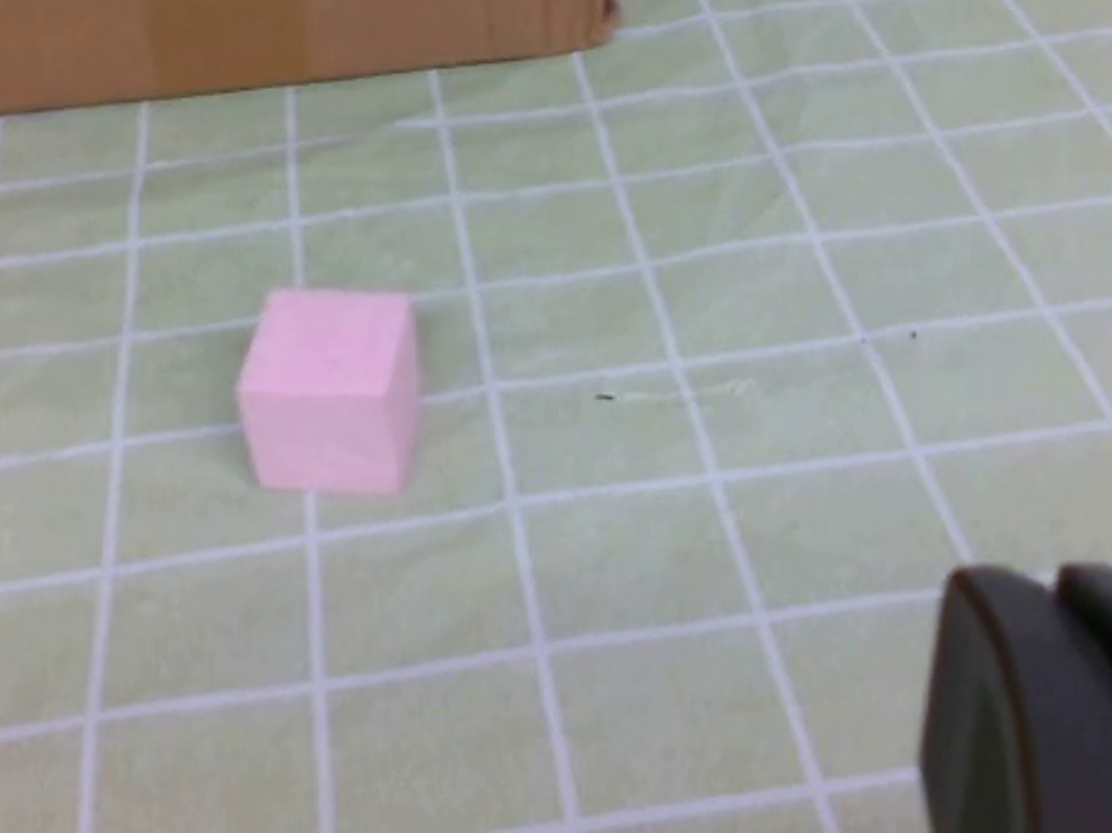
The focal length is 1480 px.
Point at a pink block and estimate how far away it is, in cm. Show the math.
Position in the image: (331, 390)
Edge pixels: (322, 492), (333, 289)
Size in pixels = √((333 - 322)² + (492 - 289)²) = 203 px
True size ≈ 4.8 cm
Distance = focal length · true size / size in pixels = 1480 · 4.8 / 203 = 35.0 cm
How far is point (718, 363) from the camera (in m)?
0.376
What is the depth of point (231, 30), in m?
0.465
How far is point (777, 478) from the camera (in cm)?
34.7
